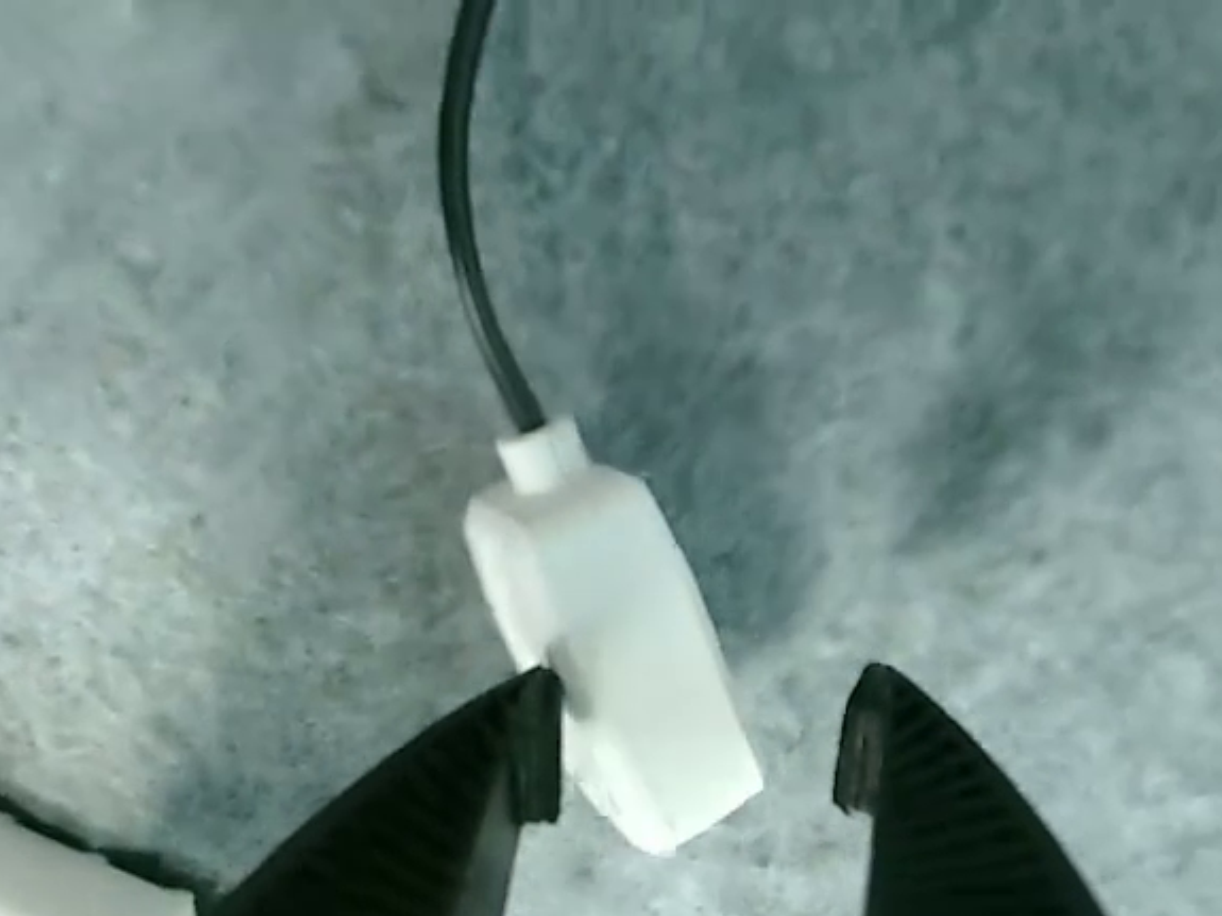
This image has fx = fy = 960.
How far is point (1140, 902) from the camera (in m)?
0.168
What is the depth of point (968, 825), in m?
0.095
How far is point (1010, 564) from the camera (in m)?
0.140
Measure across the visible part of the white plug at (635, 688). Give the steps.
Actual size ≈ 5.7 cm
Edges: (520, 439), (701, 831)
Size in the image = √((701 − 520)² + (831 − 439)²) = 432 px
